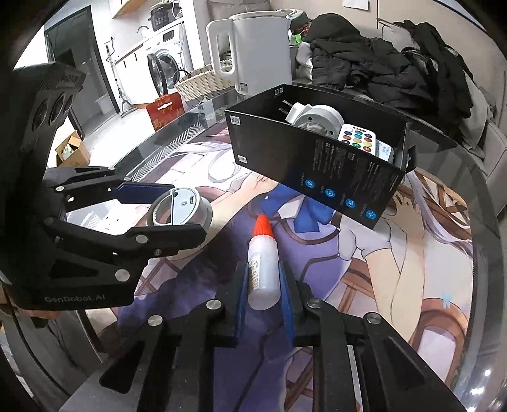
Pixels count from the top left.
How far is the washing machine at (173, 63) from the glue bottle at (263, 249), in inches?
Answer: My estimate is 63.4 inches.
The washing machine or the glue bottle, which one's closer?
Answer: That would be the glue bottle.
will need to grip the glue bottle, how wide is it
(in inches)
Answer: Around 0.7 inches across.
